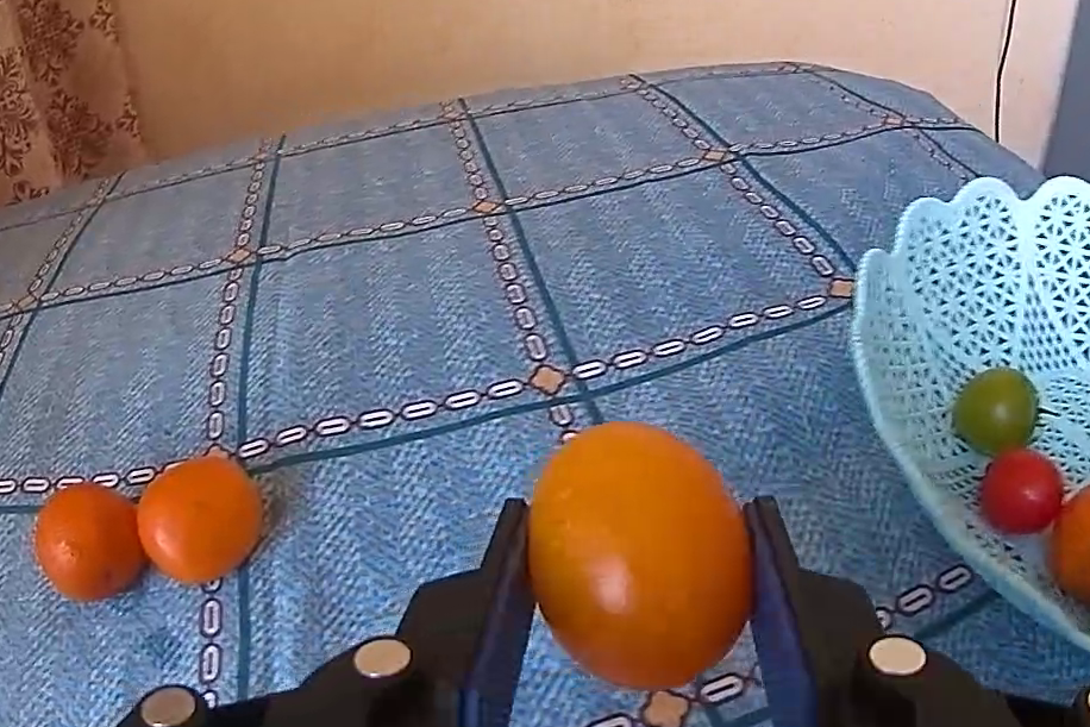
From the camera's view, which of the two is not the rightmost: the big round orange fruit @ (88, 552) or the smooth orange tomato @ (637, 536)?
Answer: the big round orange fruit
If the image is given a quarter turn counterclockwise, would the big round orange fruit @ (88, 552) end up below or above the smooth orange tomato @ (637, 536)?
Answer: below
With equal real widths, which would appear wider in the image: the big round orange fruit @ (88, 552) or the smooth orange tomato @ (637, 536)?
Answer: the smooth orange tomato
